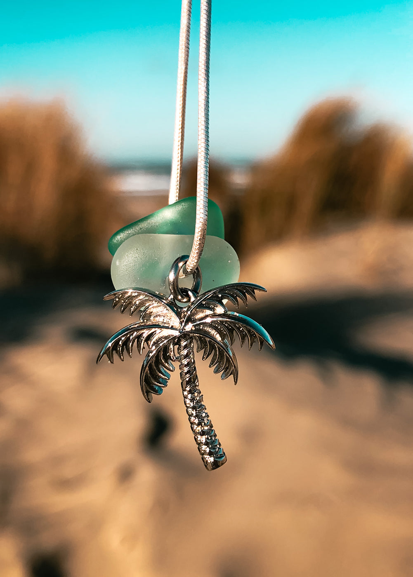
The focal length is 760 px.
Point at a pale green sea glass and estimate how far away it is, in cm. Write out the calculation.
Position in the image: (160, 257)
Opposite edges: (112, 262), (238, 261)
Size in pixels = sqrt((238 - 112)^2 + (262 - 261)^2) = 126 px
Physical size ≈ 1.7 cm
Depth = focal length * physical size / size in pixels = 760 * 1.7 / 126 = 10.3 cm
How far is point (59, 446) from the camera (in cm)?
13.7
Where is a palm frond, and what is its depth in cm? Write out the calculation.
Position in the image: (235, 329)
Opposite edges: (192, 323), (273, 341)
Size in pixels = sqrt((273 - 192)^2 + (341 - 323)^2) = 83 px
Physical size ≈ 1.1 cm
Depth = focal length * physical size / size in pixels = 760 * 1.1 / 83 = 10.1 cm
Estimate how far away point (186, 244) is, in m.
0.105
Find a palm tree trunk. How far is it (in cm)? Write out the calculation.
Position in the image: (197, 407)
Opposite edges: (180, 337), (213, 468)
Size in pixels = sqrt((213 - 180)^2 + (468 - 337)^2) = 135 px
Physical size ≈ 1.9 cm
Depth = focal length * physical size / size in pixels = 760 * 1.9 / 135 = 10.7 cm
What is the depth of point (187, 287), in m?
0.106
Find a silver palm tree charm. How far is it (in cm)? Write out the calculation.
Position in the image: (180, 338)
Opposite edges: (173, 263), (216, 468)
Size in pixels = sqrt((216 - 173)^2 + (468 - 263)^2) = 209 px
Physical size ≈ 2.8 cm
Depth = focal length * physical size / size in pixels = 760 * 2.8 / 209 = 10.2 cm
